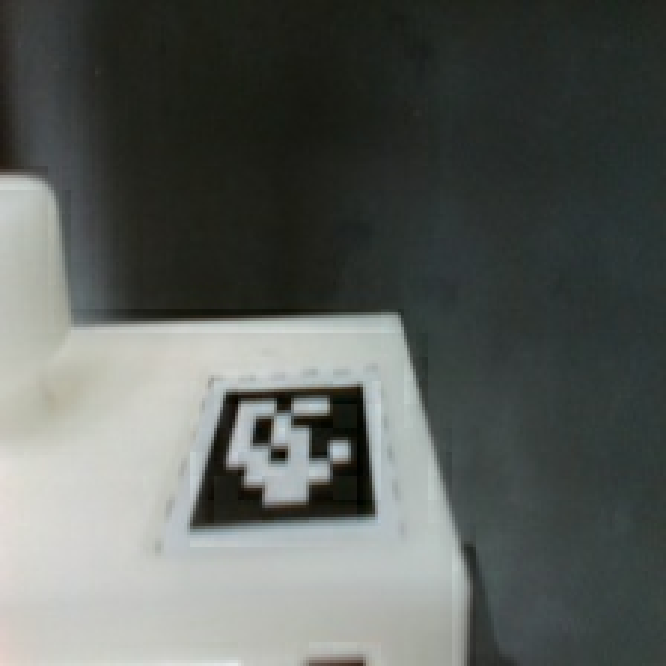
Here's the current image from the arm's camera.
Which one is more distant from the lens: pixel (22, 138) or pixel (536, 578)? Pixel (536, 578)
Give the 3D distance separating pixel (22, 138) and pixel (230, 218). 55mm
I'm wondering how far pixel (471, 43) is from pixel (536, 578). 99mm
depth of pixel (230, 218) 131mm
Where along the depth axis is pixel (138, 102), counting from the camera? 124mm
